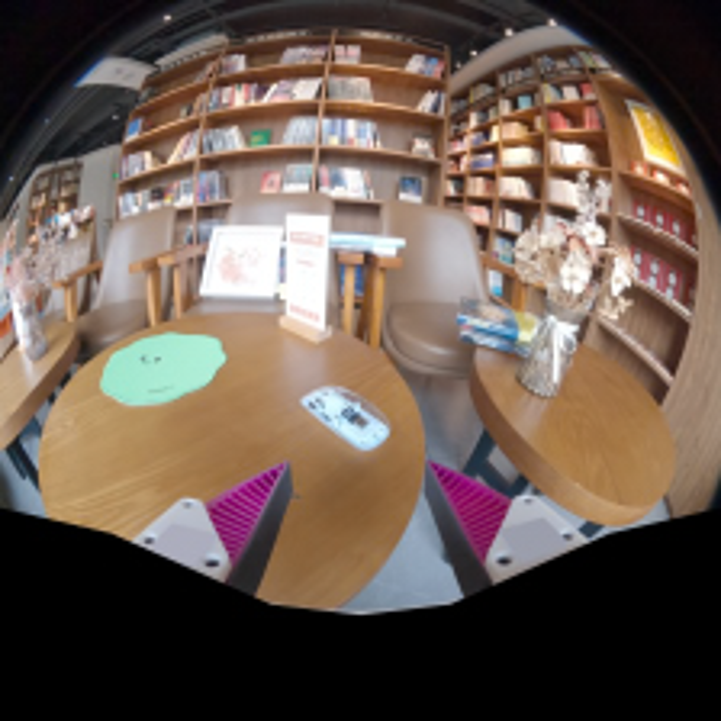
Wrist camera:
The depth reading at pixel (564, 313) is 33.9 centimetres.
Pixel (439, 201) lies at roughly 174.1 centimetres from the camera.
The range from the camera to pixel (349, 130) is 140.6 centimetres.
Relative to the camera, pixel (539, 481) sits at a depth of 29.1 centimetres.
